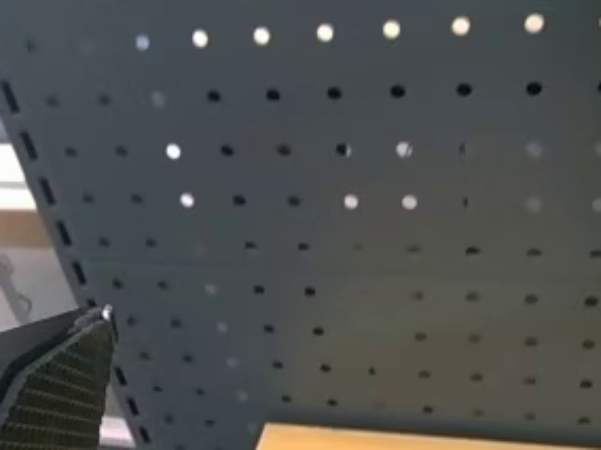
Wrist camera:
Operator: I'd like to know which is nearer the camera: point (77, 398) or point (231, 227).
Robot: Point (77, 398).
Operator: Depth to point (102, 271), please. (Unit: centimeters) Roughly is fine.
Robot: 42cm.
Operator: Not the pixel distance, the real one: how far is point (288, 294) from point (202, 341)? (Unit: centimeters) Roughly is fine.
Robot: 7cm.
